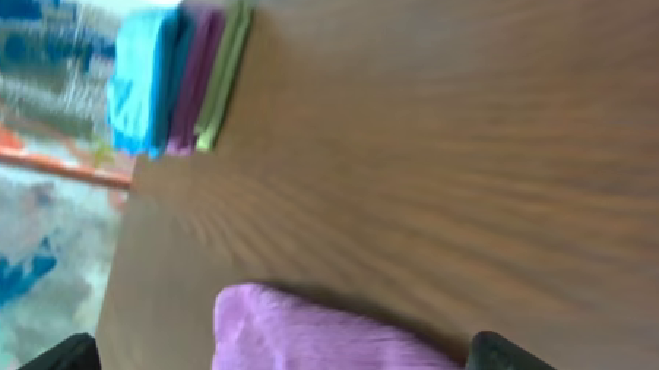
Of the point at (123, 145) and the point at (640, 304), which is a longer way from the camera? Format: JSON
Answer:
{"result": "point at (123, 145)"}
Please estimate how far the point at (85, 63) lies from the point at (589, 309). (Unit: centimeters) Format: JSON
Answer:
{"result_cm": 112.5}
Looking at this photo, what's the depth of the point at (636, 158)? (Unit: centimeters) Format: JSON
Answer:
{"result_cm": 14.8}
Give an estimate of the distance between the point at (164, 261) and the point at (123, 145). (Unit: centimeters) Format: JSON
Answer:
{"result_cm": 15.4}
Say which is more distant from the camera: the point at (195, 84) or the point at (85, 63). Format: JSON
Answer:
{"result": "point at (85, 63)"}
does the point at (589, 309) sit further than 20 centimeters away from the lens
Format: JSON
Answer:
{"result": false}
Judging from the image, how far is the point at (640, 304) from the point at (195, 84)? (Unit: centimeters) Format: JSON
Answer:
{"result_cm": 41.3}
